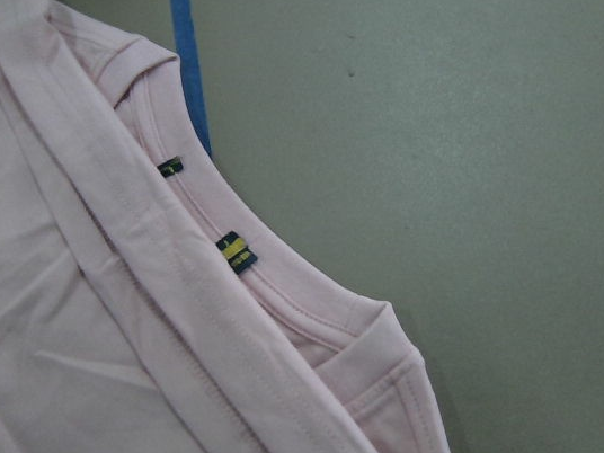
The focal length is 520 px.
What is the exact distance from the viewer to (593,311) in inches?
7.56

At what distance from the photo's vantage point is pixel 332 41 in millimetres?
248

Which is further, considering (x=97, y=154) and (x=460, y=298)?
(x=97, y=154)

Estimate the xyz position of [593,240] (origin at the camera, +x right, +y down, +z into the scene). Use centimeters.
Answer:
(11.4, 0.6, 20.2)

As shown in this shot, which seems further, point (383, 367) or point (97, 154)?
point (97, 154)

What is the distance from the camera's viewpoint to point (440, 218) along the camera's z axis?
0.21 m

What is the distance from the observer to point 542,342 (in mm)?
190

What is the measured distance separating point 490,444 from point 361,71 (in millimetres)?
164

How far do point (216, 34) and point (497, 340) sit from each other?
189 millimetres

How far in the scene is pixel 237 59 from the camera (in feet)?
0.82

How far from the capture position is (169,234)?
21.4 cm

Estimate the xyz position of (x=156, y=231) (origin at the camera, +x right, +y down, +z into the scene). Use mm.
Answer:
(-60, 2, 215)

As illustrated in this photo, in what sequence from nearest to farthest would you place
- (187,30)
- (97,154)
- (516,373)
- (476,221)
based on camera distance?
(516,373) → (476,221) → (97,154) → (187,30)

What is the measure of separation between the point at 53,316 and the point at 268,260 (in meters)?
0.09

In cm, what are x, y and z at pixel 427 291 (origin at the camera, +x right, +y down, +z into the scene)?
(4.9, 2.5, 20.1)

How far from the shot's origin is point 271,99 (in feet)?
0.79

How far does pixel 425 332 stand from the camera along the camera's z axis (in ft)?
0.64

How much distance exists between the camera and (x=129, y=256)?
0.22 meters

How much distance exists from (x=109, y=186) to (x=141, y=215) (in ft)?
0.07

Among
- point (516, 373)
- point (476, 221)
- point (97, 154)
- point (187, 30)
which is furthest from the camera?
point (187, 30)

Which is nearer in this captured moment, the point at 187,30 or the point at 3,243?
the point at 3,243

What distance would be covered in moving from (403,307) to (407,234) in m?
0.03

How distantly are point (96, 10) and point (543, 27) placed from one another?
0.722 feet
